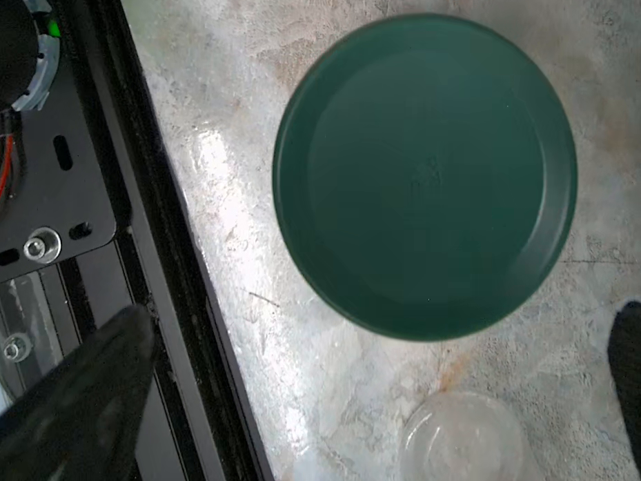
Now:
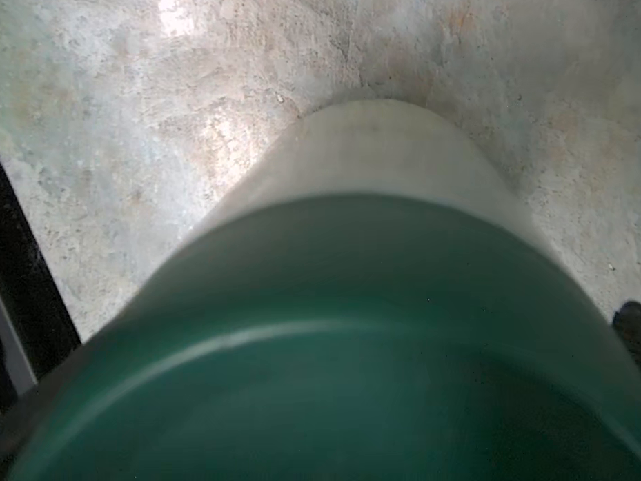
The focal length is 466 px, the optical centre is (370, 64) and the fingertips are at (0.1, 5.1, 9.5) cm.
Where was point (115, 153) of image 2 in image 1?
[225, 73]
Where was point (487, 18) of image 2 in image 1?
out of view
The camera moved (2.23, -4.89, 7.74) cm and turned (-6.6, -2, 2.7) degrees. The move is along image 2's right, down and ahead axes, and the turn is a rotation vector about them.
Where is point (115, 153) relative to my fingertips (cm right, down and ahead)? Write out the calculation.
Match in image 1: (225, 73)
Lens distortion: small
Without the rotation = (225, 73) rotated by (6.6, 2, -2.7) degrees = (242, 26)
Disparity in x = 242 - 115 = 127 px
Pixels from centre = 242 - 370 = -128 px
Depth = (focal length × move right - pixels from centre × move ahead) / disparity = (466 × 2.23 - (-128) × 7.74) / 127 = (1039.18 - (-990.72)) / 127 = 2029.9 / 127 = 16.0 cm
Right of the camera ≈ -8.8 cm
Down from the camera ≈ 2.9 cm
Offset = (right, down, depth) - fingertips = (-8.8, 2.9, 16.0) - (0.1, 5.1, 9.5) = (-8.9, -2.2, 6.5) cm
Would the fingertips close on that exact spot? no
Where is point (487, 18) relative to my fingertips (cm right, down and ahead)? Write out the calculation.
Match in image 1: out of view, so can't triangulate
Estimated depth ≈ 15.5 cm
Right of the camera = (x - centre x) × depth / focal length = (487 - 370) × 15.5 / 466 = 3.9 cm
Down from the camera = (y - centre y) × depth / focal length = (18 - 64) × 15.5 / 466 = -1.5 cm
Offset = (right, down, depth) - fingertips = (3.9, -1.5, 15.5) - (0.1, 5.1, 9.5) = (3.8, -6.6, 6.0) cm
Would the fingertips close on that exact spot? no
